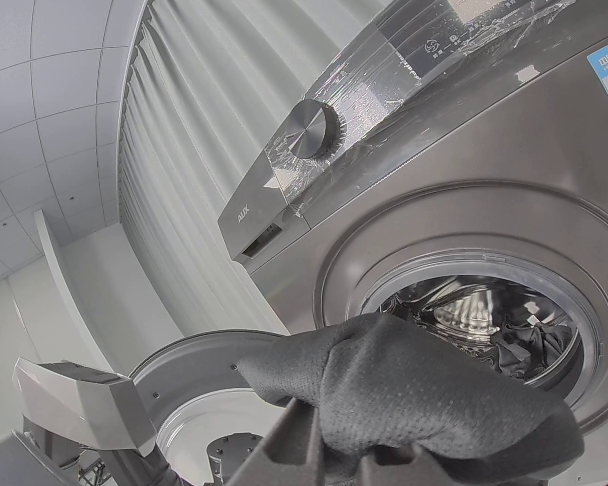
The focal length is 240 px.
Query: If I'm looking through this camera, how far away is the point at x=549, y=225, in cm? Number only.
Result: 13
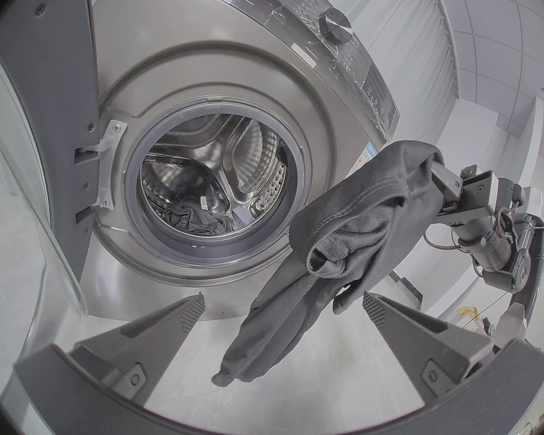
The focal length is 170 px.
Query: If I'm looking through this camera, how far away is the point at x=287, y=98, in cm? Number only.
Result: 22
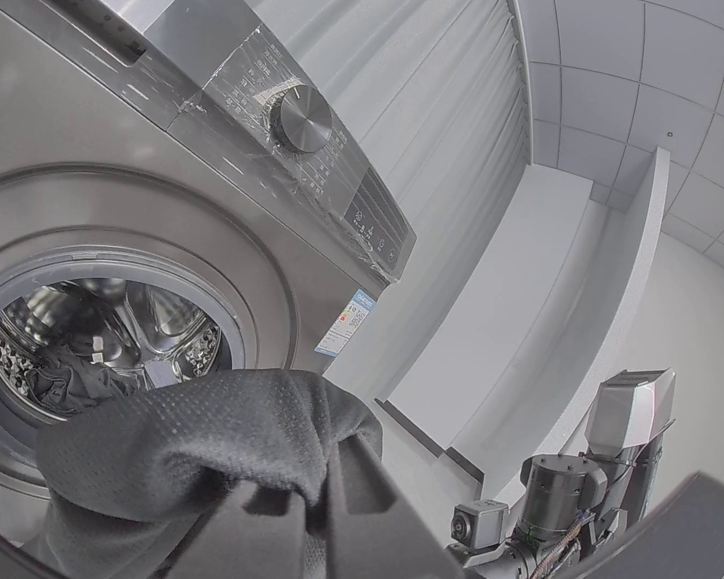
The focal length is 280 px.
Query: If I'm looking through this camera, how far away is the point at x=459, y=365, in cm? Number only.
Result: 239
